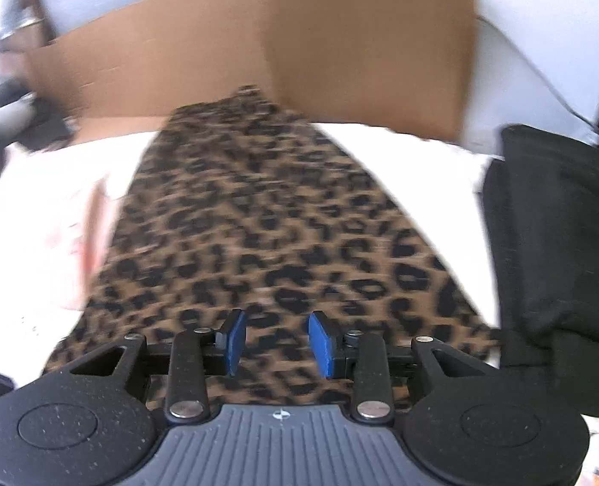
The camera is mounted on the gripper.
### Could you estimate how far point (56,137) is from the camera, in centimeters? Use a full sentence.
The z-distance from the camera to point (56,137) is 56.2 cm.

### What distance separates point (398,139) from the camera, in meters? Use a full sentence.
Point (398,139) lies at roughly 0.390 m from the camera.

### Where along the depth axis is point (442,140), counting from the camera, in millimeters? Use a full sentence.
From where the picture was taken, point (442,140) is about 399 mm away.

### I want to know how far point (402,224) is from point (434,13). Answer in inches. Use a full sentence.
As the crow flies, point (402,224) to point (434,13) is 9.4 in.

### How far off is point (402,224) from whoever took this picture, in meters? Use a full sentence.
The camera is separated from point (402,224) by 0.267 m.

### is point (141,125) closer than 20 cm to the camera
no

